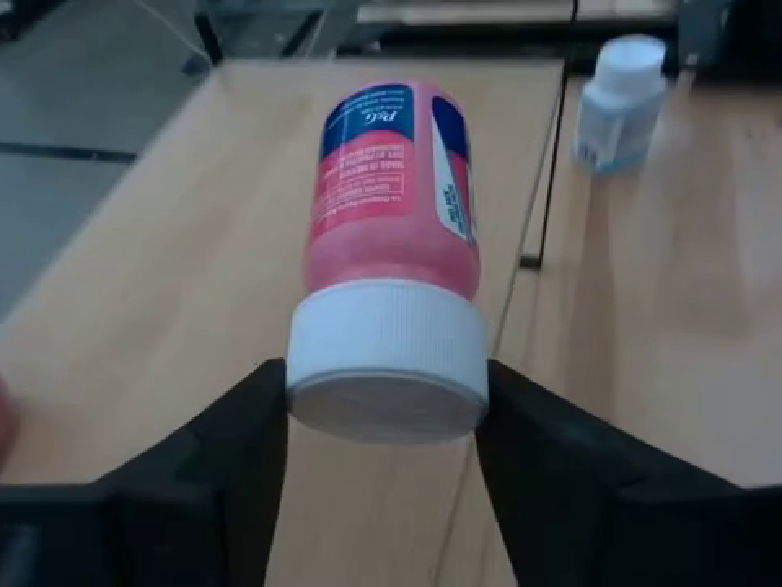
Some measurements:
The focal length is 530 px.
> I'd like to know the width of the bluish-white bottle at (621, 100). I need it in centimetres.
5.4 centimetres, roughly.
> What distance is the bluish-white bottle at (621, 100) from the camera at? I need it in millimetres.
Close to 357 millimetres.
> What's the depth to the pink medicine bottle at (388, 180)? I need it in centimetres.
The camera is 10.1 centimetres from the pink medicine bottle at (388, 180).
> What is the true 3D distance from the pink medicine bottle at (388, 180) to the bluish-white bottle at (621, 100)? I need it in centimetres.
They're about 33.5 centimetres apart.
